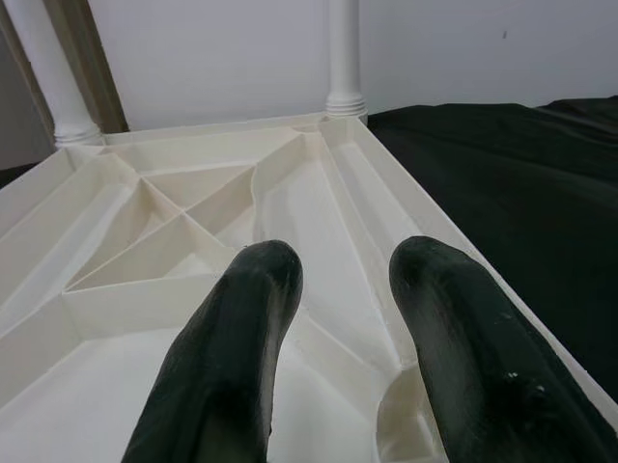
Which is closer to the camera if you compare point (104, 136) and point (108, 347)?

point (108, 347)

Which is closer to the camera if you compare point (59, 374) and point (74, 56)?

point (59, 374)

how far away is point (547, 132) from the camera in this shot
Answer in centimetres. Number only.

46

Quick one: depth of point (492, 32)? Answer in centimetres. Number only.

52

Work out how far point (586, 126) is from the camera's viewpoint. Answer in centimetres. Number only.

48

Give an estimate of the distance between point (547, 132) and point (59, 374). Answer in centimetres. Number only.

51

